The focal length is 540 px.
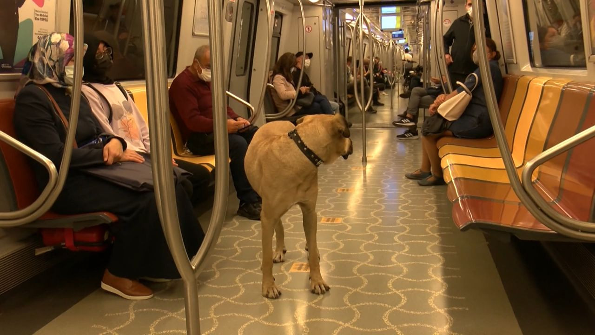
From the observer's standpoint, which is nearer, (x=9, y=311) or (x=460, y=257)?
(x=9, y=311)

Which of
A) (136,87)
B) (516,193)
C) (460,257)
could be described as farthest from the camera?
(136,87)

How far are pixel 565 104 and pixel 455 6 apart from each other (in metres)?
7.30

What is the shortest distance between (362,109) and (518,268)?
367cm

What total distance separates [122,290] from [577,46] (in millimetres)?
3068

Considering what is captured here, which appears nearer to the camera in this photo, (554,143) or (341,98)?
(554,143)

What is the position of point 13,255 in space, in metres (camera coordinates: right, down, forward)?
(-1.47, 0.45, 2.80)

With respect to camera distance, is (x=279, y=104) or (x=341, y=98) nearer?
(x=279, y=104)

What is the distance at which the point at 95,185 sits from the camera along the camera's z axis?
9.48 feet

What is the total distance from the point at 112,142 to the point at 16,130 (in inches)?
18.8

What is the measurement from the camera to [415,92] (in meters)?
8.63

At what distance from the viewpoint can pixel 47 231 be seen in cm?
292

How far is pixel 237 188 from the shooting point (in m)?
4.50

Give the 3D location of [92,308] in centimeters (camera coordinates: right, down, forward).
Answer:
(-105, 72, 277)

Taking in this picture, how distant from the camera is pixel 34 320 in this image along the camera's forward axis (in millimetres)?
2645

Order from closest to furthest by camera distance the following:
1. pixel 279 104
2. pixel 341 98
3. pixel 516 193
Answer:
1. pixel 516 193
2. pixel 279 104
3. pixel 341 98

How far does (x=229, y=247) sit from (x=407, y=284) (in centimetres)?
130

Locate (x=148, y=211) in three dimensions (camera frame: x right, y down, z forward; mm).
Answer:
(-787, 233, 2875)

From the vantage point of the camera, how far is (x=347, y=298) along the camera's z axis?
9.12 ft

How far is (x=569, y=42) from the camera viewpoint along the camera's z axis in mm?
3527

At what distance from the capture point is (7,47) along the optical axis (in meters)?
2.92

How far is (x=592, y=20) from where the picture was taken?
9.39 ft

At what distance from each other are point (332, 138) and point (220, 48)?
1.29 m
